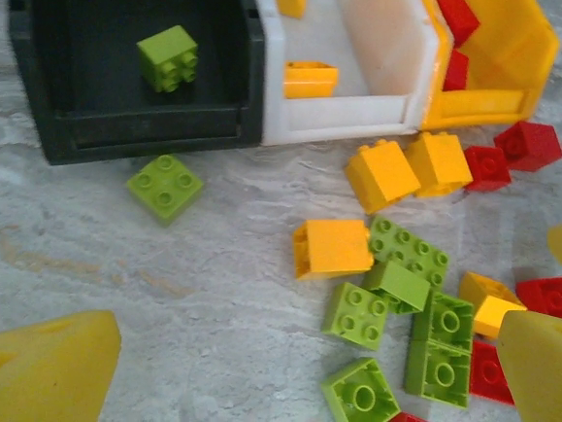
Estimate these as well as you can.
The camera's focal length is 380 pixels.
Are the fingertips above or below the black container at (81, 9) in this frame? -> Below
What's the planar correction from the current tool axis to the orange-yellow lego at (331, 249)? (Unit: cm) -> Right by 1.4 cm and down by 5.9 cm
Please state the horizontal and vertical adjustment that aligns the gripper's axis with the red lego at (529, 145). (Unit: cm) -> Right by 18.5 cm and down by 3.1 cm
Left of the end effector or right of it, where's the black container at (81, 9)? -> Left
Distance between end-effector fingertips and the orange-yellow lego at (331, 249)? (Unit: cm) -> Roughly 13.6 cm
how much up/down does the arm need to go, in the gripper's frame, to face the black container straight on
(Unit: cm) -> Up by 7.2 cm
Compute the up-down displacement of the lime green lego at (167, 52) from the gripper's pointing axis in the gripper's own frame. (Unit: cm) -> Up by 4.6 cm
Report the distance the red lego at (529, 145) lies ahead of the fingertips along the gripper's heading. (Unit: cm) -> Roughly 23.2 cm
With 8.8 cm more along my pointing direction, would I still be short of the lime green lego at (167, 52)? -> Yep
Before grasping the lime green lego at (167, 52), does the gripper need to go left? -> Yep
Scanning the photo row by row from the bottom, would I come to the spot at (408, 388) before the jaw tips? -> Yep
